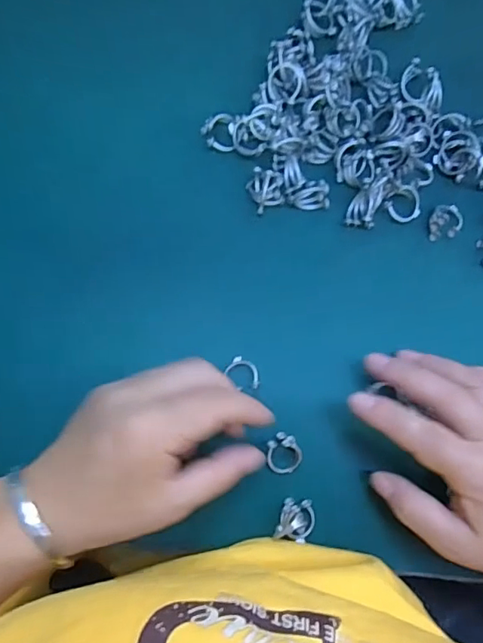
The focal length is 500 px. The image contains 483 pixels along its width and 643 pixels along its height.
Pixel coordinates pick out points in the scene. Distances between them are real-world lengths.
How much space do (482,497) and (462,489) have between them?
0.034 feet

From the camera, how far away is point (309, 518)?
29.0 centimetres

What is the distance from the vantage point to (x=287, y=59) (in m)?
0.321

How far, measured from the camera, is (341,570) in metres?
0.246

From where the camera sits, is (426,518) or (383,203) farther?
(383,203)

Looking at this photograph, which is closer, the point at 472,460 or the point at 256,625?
the point at 256,625

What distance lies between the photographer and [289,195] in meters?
0.323

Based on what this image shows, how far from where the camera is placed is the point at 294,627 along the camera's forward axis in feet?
0.609

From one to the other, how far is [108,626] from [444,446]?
0.176m

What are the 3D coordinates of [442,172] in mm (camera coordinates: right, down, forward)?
(132, -96, 332)

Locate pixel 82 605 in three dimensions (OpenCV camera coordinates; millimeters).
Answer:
(-56, 100, 172)

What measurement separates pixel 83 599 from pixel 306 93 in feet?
0.989

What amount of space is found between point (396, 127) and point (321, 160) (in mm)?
52

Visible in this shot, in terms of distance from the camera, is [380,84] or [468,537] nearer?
[468,537]

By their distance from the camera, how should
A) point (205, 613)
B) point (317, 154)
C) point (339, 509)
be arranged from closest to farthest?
point (205, 613)
point (339, 509)
point (317, 154)

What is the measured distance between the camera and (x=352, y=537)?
289 mm

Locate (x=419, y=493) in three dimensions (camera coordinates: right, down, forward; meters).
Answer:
(0.100, 0.096, 0.266)

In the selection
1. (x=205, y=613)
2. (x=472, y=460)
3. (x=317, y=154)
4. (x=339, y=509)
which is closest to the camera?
(x=205, y=613)

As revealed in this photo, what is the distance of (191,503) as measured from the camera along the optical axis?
0.814ft

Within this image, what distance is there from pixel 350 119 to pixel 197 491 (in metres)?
0.244

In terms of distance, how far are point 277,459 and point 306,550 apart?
0.055 meters

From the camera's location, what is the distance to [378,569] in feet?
0.846

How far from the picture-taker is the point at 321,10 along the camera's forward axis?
34.5cm
